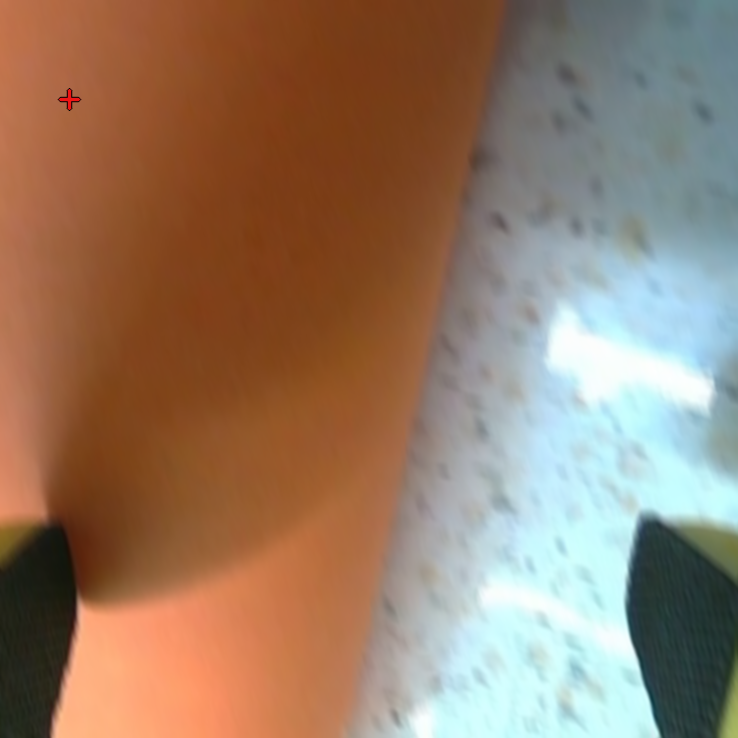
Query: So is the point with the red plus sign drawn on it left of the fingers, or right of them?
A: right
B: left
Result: B
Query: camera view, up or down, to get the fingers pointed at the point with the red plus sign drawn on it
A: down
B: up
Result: B
